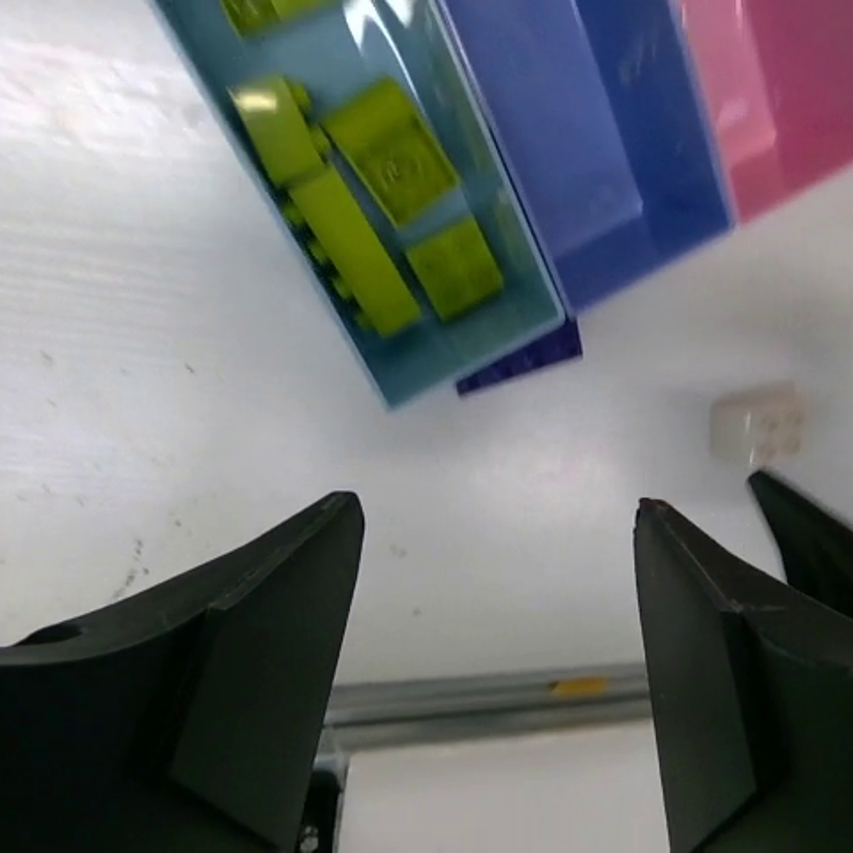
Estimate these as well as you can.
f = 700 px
Relative to the light blue tray at [345, 45], where is the lime green lego at [381, 132] along the camera's left/right, up/down and forward/back axes? Report lengths in centimetres. Positive means right and down and forward. Answer in JSON. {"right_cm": 1.5, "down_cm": 3.5, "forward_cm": -0.5}
I need to know whether the lime green lego at [381, 132] is too wide for fingers that open to 6.7 centimeters. Is it? Answer in JSON. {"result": false}
